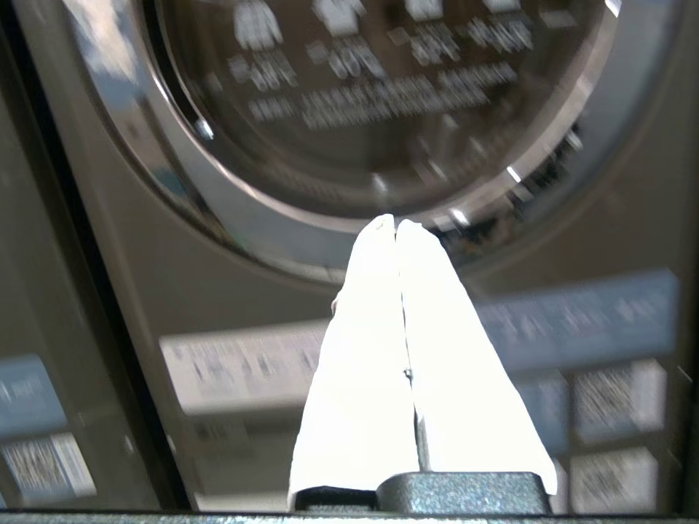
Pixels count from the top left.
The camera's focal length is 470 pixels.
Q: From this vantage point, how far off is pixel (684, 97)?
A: 44.8 cm
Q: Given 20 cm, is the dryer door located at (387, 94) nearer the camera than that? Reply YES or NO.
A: NO
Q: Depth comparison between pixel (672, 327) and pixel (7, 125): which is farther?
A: pixel (672, 327)
